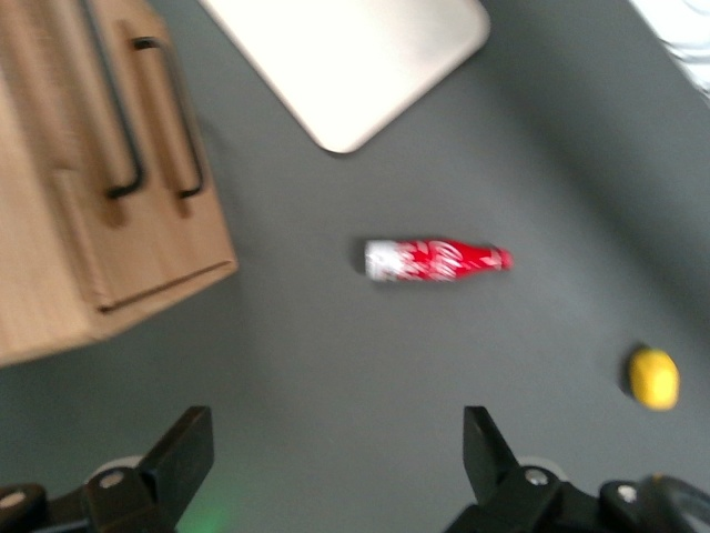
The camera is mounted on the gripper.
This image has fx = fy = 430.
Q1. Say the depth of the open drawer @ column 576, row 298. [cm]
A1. Can't see any open drawer

Q2. Do you have the wooden cabinet in sight?
A2. Yes

